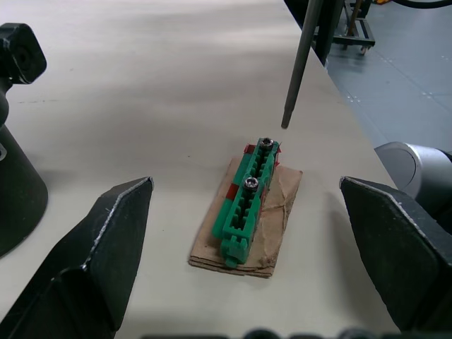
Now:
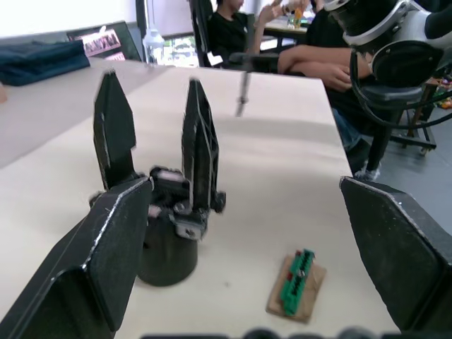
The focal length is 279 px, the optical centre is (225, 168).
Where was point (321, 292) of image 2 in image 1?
[290, 210]
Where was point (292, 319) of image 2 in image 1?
[238, 273]
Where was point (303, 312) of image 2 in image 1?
[260, 256]
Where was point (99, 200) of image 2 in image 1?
on the gripper
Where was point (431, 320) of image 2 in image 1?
on the gripper
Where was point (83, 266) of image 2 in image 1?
on the gripper
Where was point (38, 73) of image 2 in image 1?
out of view
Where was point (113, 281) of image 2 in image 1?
on the gripper
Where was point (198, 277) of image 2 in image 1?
[45, 230]
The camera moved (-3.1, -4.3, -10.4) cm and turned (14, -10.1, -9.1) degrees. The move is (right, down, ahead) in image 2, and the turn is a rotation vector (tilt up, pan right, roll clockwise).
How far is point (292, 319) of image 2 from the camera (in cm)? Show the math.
Same point in image 1: (238, 273)
Lens distortion: small
With the camera's turn undone = (238, 273) rotated by (-14, 10.1, 9.1) degrees = (268, 369)
Shift in y = 369 - 319 = 50 px
Pixels from centre = 369 - 168 = 201 px
Depth = (focal length × move down - pixels from centre × move ahead) / shift = (279 × (-4.3) - 201 × (-10.4)) / 50 = (-1199.7 - (-2090.4)) / 50 = 890.7 / 50 = 17.8 cm
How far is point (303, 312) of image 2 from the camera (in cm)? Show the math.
Same point in image 1: (260, 256)
Lens distortion: small
With the camera's turn undone = (260, 256) rotated by (-14, 10.1, 9.1) degrees = (296, 354)
Shift in y = 354 - 312 = 42 px
Pixels from centre = 354 - 168 = 186 px
Depth = (focal length × move down - pixels from centre × move ahead) / shift = (279 × (-4.3) - 186 × (-10.4)) / 42 = (-1199.7 - (-1934.4)) / 42 = 734.7 / 42 = 17.5 cm
